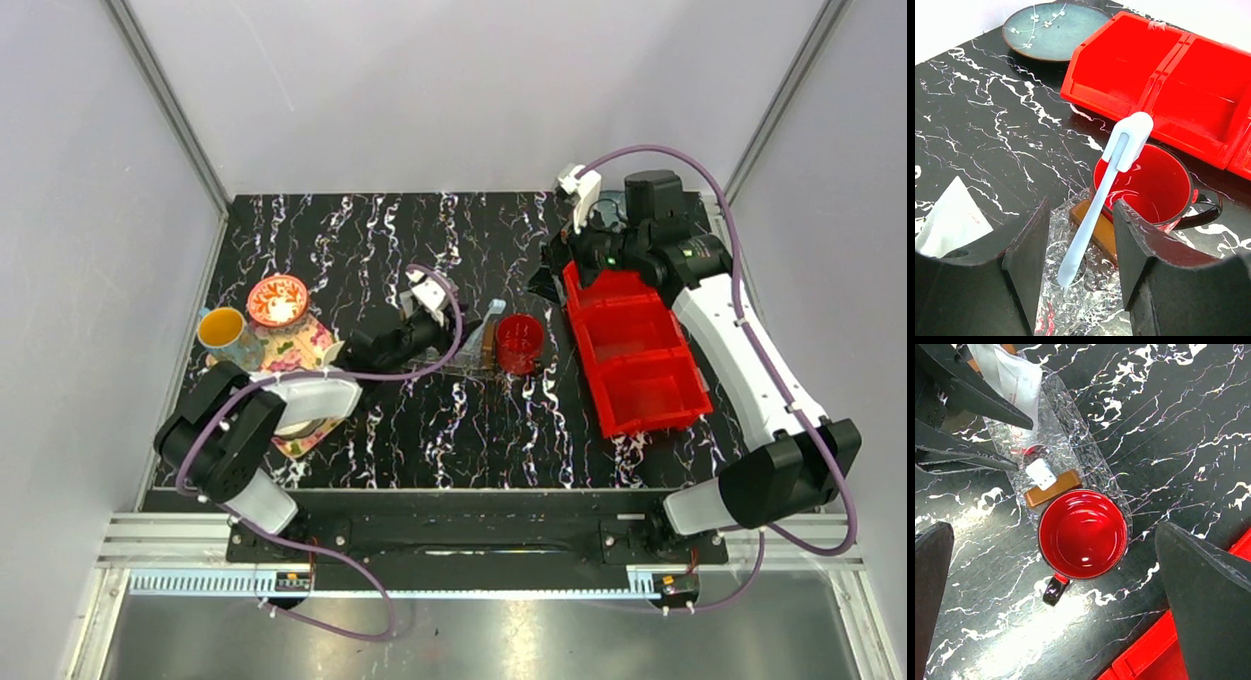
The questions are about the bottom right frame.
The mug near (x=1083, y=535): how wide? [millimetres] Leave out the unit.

87

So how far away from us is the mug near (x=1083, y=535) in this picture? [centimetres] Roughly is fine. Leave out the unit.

38

